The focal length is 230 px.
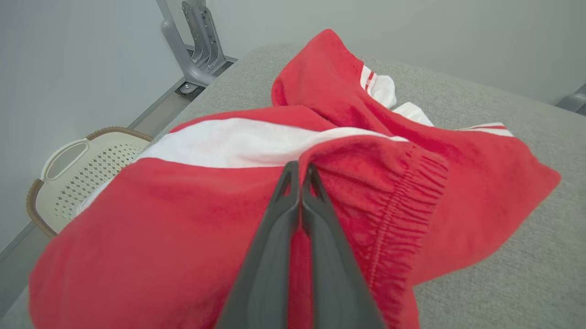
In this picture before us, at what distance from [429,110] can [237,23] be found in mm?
590

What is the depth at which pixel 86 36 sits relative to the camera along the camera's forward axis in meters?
0.430

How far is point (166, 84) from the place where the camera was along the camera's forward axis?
0.658 metres

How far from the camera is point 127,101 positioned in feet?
1.849

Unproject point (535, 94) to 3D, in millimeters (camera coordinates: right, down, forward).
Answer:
(526, -133, 450)

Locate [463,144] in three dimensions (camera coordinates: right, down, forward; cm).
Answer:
(11.0, -0.8, 14.1)

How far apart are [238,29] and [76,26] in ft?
1.193

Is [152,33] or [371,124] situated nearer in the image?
[371,124]

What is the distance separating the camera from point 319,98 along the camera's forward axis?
14.0cm

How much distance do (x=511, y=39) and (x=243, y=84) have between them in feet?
1.690

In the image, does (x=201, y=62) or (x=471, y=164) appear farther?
(x=201, y=62)

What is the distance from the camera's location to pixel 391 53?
20.07 inches

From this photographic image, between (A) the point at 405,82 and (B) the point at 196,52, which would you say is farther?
(B) the point at 196,52

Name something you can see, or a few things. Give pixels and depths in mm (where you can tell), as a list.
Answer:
- cream perforated basket (78, 178): 478 mm
- red garment (183, 219)

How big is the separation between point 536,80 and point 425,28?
0.839 ft

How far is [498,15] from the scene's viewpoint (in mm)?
379

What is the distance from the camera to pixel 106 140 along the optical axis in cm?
50.5

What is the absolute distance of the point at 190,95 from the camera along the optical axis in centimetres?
75.9
